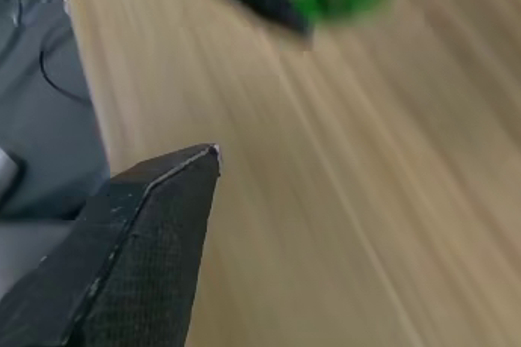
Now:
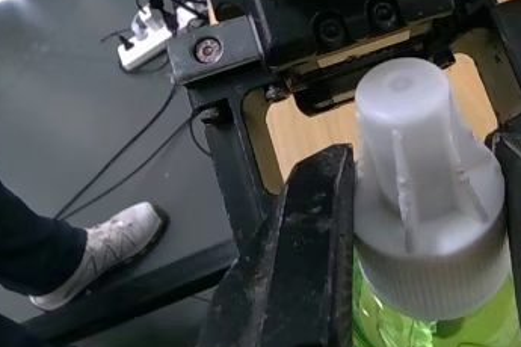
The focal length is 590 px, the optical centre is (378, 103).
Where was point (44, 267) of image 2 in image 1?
out of view
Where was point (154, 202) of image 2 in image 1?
[6, 147]
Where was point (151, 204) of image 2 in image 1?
[3, 148]
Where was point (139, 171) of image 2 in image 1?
out of view
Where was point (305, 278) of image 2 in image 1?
on the gripper
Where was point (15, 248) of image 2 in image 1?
out of view
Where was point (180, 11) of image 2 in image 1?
out of view
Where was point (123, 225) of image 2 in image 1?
out of view
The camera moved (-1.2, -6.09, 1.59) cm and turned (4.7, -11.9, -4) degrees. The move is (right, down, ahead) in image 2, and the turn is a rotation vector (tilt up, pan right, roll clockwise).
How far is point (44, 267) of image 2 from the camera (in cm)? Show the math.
Match in image 1: out of view, so can't triangulate
Depth ≈ 97.4 cm
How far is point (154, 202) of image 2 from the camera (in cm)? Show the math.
Match in image 1: (6, 147)
Lens distortion: too large to triangulate
Depth ≈ 116.6 cm
